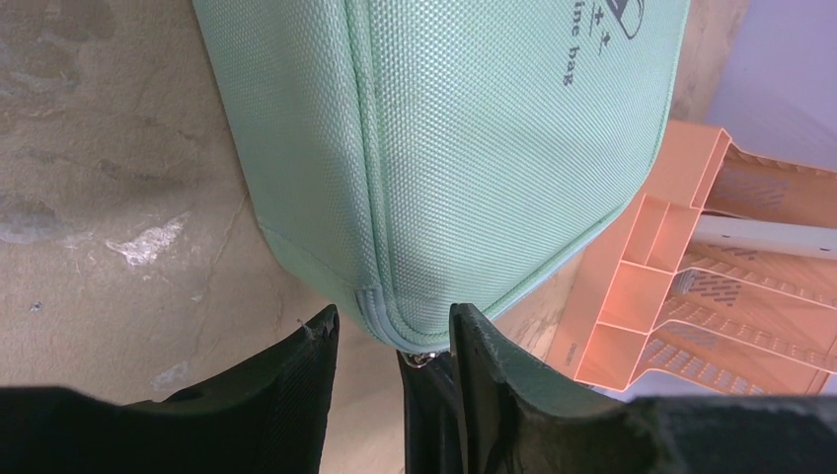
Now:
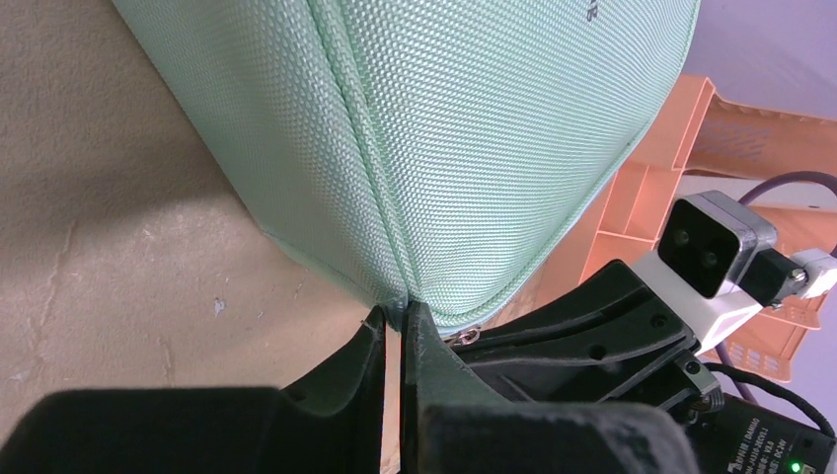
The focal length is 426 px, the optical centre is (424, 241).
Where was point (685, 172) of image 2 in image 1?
[704, 212]
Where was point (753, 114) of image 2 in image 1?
[772, 165]
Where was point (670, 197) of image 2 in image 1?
[689, 234]
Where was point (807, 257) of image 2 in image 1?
moved
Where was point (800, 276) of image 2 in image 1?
moved
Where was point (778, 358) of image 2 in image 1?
hidden
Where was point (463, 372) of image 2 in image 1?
on the gripper
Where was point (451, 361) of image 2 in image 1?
on the gripper
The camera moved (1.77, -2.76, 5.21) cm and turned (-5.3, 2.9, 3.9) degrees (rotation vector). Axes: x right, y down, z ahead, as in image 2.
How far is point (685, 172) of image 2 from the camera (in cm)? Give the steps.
In image 1: (704, 212)
Lens distortion: small
Without the rotation = (704, 212) rotated by (5.3, -2.9, -3.9) degrees = (673, 156)
Disparity in y = 156 - 172 = -16 px
Pixels from centre = 156 - 241 = -85 px
Depth = (focal length × move down - pixels from centre × move ahead) / disparity = (426 × (-2.76) - (-85) × 5.21) / (-16) = (-1175.76 - (-442.85)) / (-16) = -732.91 / (-16) = 45.8 cm
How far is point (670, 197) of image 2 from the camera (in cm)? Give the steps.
In image 1: (689, 234)
Lens distortion: small
Without the rotation = (689, 234) rotated by (5.3, -2.9, -3.9) degrees = (659, 178)
Disparity in y = 178 - 197 = -19 px
Pixels from centre = 178 - 241 = -63 px
Depth = (focal length × move down - pixels from centre × move ahead) / disparity = (426 × (-2.76) - (-63) × 5.21) / (-19) = (-1175.76 - (-328.23)) / (-19) = -847.53 / (-19) = 44.6 cm
